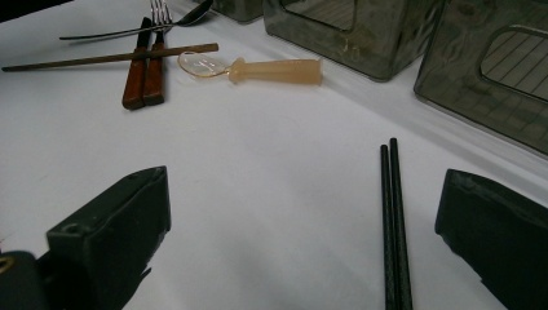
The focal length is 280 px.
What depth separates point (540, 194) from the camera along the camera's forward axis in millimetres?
145

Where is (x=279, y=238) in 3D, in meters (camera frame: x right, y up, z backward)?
(0.003, -0.043, -0.145)

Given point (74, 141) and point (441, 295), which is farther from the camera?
point (74, 141)

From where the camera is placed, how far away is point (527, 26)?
0.442 feet

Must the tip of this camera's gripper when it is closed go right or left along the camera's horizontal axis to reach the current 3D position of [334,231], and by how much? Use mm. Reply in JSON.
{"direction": "right", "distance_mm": 22}

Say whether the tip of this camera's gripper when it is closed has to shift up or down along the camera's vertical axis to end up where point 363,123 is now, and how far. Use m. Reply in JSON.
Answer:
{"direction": "up", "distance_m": 0.028}

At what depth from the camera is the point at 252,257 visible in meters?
0.140

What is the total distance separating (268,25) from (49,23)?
13.24 inches

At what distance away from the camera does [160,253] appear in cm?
14.7

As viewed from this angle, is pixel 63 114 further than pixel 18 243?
Yes

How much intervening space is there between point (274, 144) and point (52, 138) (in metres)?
0.181

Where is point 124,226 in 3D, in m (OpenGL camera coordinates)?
(-0.034, -0.016, -0.063)

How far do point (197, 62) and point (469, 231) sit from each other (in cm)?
26.3

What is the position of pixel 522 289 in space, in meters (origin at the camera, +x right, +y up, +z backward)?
(0.054, -0.029, -0.061)

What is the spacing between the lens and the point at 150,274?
0.140 meters

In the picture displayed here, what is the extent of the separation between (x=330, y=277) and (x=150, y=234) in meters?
0.088

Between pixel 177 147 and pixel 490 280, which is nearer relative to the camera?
pixel 490 280

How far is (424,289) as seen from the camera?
121 millimetres

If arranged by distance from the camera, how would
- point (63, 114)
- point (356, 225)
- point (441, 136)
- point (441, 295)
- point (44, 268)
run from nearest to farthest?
point (44, 268), point (441, 295), point (356, 225), point (441, 136), point (63, 114)

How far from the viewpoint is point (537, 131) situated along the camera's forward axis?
15.7 centimetres

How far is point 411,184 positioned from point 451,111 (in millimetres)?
70

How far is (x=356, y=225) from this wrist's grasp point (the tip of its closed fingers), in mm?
56

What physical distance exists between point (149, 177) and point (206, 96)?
171 mm

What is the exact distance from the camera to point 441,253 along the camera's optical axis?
0.428ft

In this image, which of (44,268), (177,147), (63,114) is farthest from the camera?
(63,114)

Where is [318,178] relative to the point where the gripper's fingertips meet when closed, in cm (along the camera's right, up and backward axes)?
(1.8, -0.8, -5.4)

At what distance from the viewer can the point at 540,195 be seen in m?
0.144
